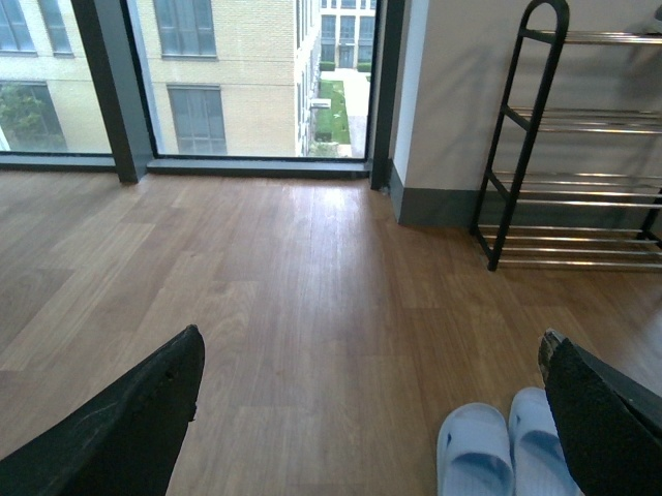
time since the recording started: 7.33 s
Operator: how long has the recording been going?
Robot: it's been going for 7.33 s.
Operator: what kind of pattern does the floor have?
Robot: it has a brown wood-grain plank pattern.
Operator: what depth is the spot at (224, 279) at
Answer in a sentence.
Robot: I'd estimate 97.2 centimeters.
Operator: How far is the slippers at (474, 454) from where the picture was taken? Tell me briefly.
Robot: 54.7 centimeters.
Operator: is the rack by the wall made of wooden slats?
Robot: no, its shelves are made of shiny metal bars.
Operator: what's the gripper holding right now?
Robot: it isn't holding anything, the space between its fingers is empty.
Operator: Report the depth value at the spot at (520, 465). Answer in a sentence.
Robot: It's roughly 54.3 centimeters from the lens.
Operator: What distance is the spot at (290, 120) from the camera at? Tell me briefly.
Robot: 155.3 centimeters from the camera.
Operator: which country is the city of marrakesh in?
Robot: marrakesh is in morocco.
